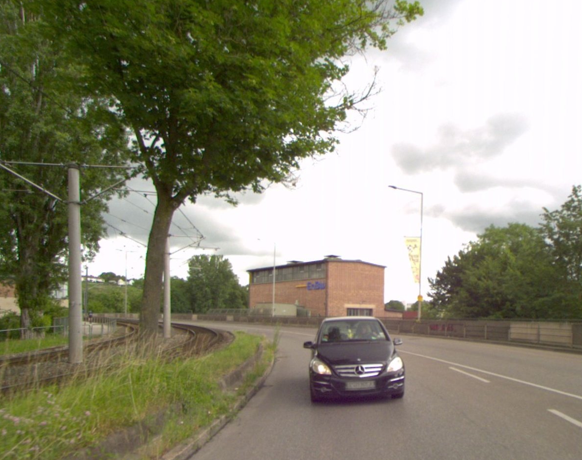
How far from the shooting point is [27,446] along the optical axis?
3766mm

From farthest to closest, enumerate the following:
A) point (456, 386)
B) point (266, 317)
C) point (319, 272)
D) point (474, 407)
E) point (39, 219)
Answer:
point (319, 272) > point (266, 317) > point (39, 219) > point (456, 386) > point (474, 407)

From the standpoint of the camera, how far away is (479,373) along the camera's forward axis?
1090 cm

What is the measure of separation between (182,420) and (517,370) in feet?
30.8

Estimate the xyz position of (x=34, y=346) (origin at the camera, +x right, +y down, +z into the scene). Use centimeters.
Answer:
(-1173, 560, 2274)

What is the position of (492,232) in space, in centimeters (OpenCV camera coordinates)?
(2134, -7, 4515)

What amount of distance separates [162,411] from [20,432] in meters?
1.82

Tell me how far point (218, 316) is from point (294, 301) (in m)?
11.3

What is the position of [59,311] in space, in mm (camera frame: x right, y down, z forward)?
(-19786, 7480, 42997)

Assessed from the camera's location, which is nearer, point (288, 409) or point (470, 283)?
point (288, 409)

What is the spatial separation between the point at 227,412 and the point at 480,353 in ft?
41.1

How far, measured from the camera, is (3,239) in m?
29.3

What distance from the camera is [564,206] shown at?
24.8 meters

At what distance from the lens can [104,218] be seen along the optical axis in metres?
32.4

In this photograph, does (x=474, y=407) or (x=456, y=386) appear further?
(x=456, y=386)

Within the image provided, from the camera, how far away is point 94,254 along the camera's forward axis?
3504cm

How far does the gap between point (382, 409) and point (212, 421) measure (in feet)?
9.79

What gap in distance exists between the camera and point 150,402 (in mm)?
5873

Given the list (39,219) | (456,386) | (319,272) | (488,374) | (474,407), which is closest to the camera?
(474,407)

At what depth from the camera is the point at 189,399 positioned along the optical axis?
6.63 m

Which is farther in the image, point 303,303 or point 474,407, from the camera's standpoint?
point 303,303

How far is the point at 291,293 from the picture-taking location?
6930 centimetres

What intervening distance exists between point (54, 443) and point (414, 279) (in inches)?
1153
